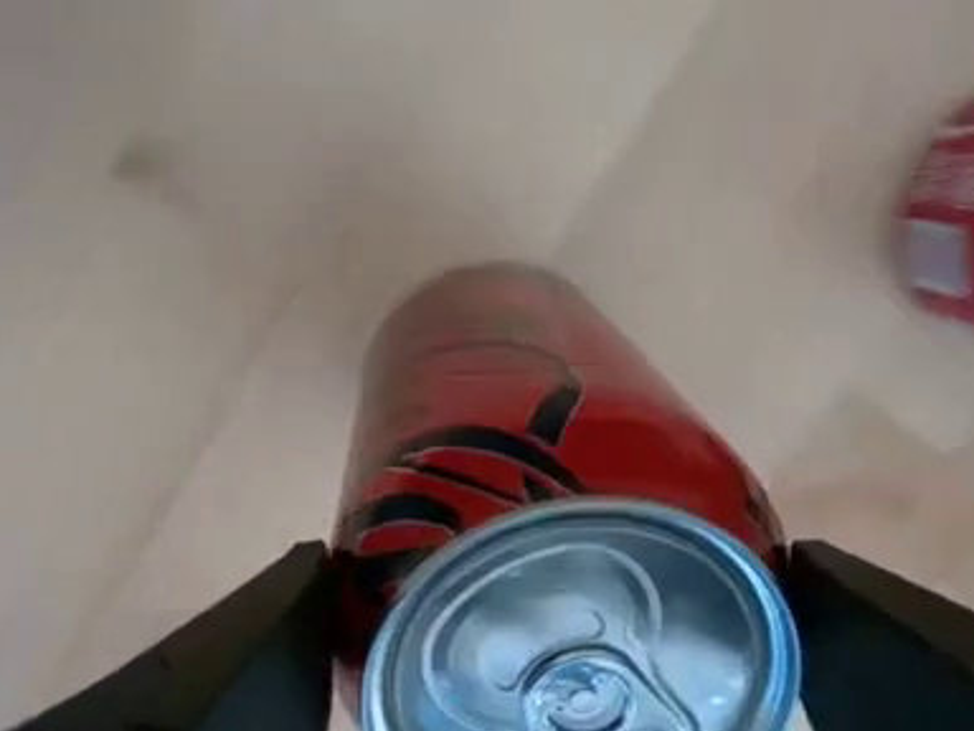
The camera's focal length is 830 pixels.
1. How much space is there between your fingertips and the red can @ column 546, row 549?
20 millimeters
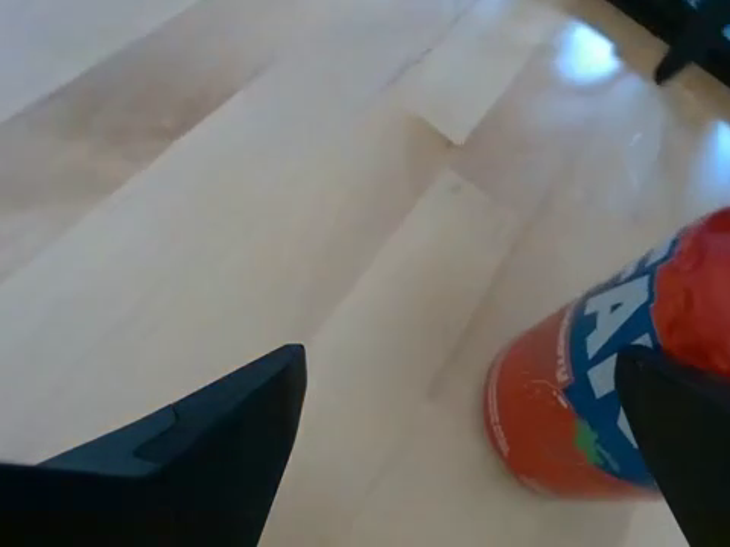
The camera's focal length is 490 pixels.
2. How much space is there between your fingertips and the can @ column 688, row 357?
46 millimeters
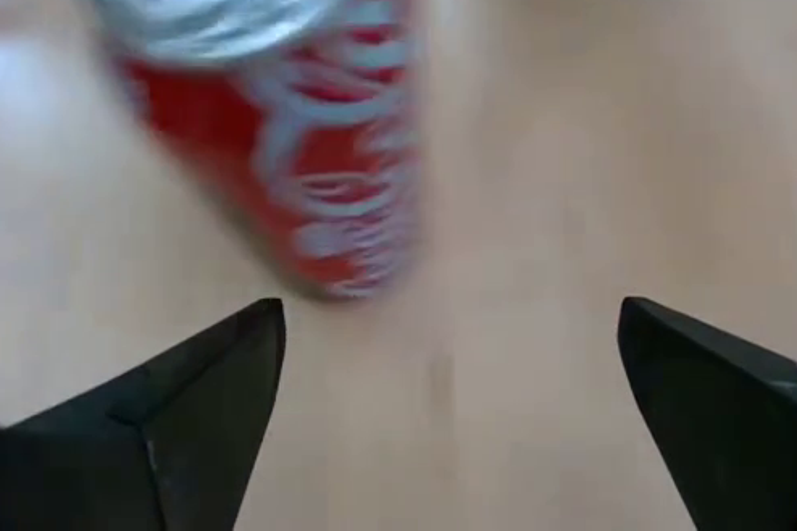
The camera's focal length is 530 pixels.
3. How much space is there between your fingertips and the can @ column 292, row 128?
52 millimeters
